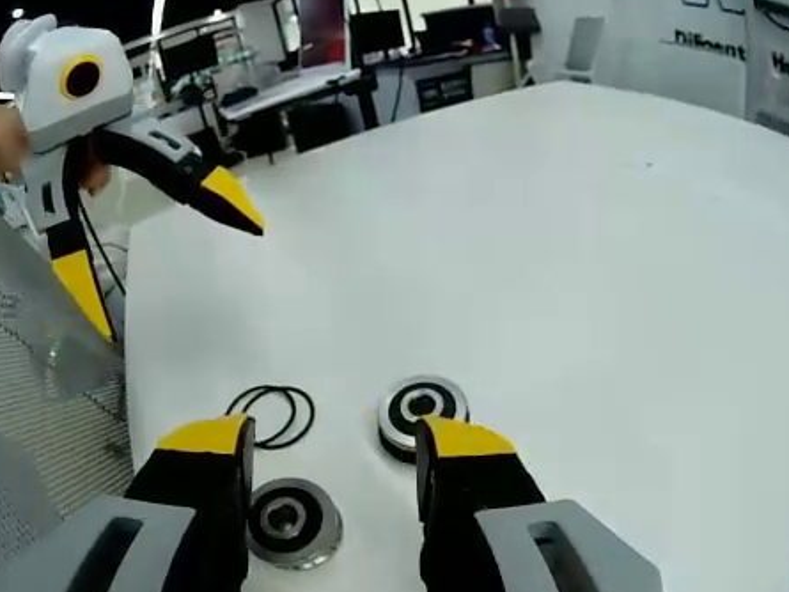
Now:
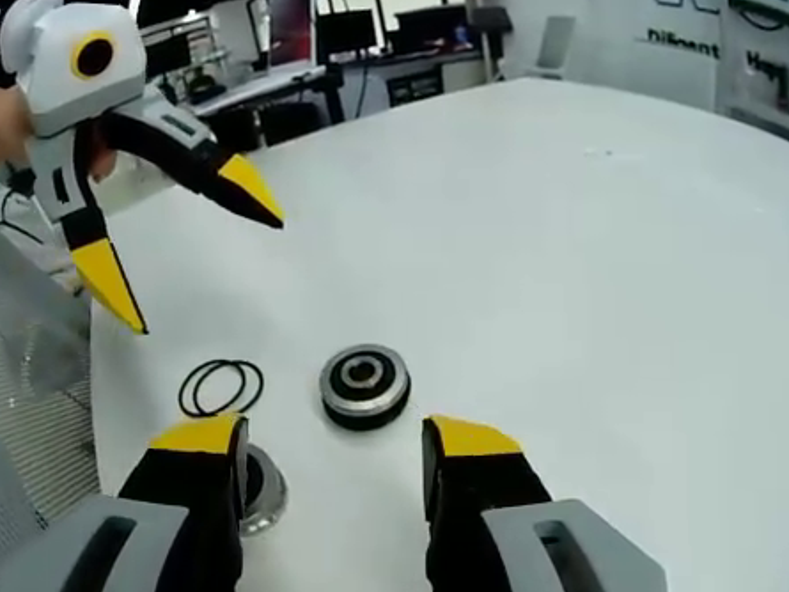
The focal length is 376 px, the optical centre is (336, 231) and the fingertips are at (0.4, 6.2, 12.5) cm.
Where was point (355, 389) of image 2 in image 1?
[402, 413]
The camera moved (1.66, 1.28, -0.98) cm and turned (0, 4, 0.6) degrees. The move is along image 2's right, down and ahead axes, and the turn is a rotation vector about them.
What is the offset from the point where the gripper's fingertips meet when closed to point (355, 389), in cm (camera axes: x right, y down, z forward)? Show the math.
In image 1: (402, 413)
Lens distortion: too large to triangulate
Depth by eye ~ 15.9 cm
Right of the camera ~ 0.9 cm
Down from the camera ~ 7.1 cm
Offset = (right, down, depth) - fingertips = (0.9, 7.1, 15.9) - (0.4, 6.2, 12.5) = (0.5, 0.9, 3.4) cm
Between the fingers? no
